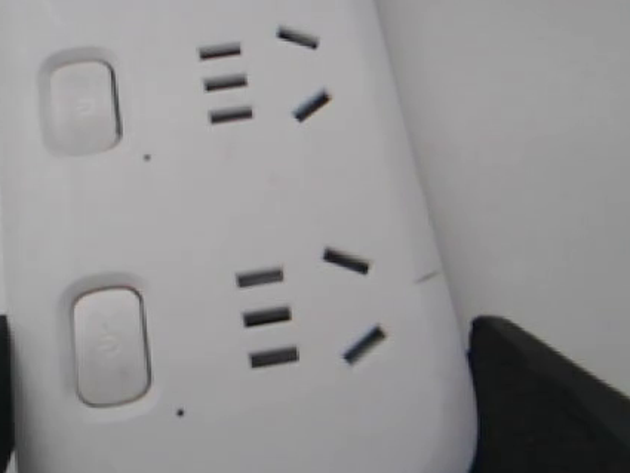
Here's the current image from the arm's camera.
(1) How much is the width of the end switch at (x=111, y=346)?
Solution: 0.4 inches
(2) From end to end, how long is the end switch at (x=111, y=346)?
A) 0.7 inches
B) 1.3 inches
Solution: A
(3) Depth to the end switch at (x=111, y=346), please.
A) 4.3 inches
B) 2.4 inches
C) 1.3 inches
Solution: A
